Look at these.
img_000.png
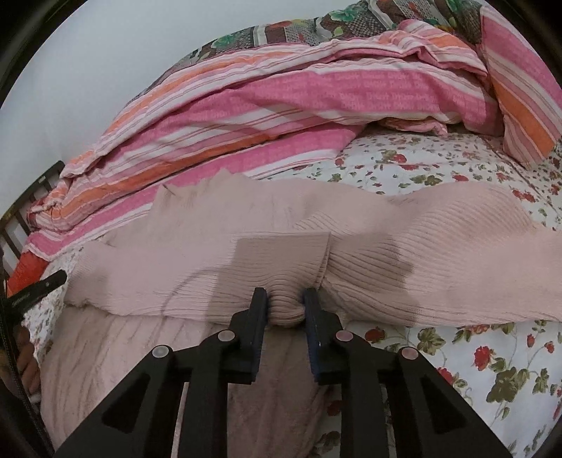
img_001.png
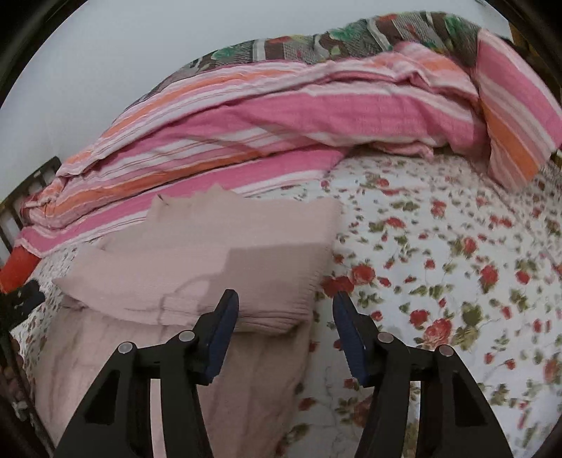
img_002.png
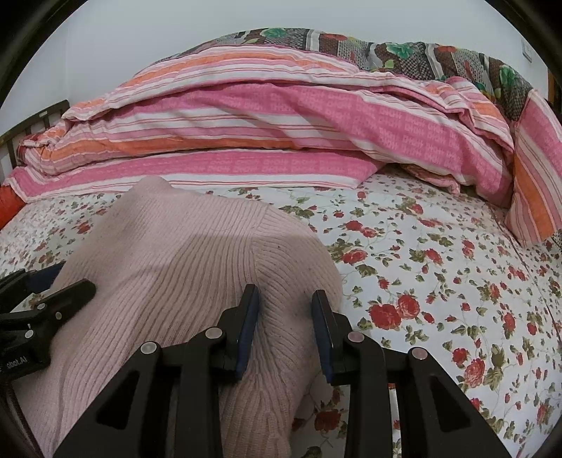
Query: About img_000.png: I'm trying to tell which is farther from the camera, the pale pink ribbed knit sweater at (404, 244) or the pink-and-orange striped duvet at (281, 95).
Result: the pink-and-orange striped duvet
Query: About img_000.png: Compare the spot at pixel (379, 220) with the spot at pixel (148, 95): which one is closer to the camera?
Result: the spot at pixel (379, 220)
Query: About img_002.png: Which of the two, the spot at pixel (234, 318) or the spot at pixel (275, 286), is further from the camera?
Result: the spot at pixel (275, 286)
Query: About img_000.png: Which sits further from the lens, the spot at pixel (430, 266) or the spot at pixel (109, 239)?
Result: the spot at pixel (109, 239)
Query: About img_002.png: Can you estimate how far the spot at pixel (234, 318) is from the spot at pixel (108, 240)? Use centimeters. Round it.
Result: around 14 centimetres
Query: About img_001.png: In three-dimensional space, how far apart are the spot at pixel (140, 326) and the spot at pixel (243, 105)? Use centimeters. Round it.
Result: around 32 centimetres
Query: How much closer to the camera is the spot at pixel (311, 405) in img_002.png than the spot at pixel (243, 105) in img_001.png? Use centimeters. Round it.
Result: 20 centimetres
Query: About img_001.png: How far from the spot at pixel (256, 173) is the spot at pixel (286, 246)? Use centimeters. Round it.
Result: around 20 centimetres
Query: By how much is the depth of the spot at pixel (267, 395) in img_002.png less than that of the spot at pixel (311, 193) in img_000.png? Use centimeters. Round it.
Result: 13 centimetres
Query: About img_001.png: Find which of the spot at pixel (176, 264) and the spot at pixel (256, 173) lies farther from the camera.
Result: the spot at pixel (256, 173)
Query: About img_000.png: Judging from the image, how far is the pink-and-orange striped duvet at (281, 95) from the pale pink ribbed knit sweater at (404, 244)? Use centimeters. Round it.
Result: around 26 centimetres
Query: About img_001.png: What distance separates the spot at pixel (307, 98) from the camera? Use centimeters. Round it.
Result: around 28 centimetres
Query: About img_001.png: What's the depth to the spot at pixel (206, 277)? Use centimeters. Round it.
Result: around 16 centimetres
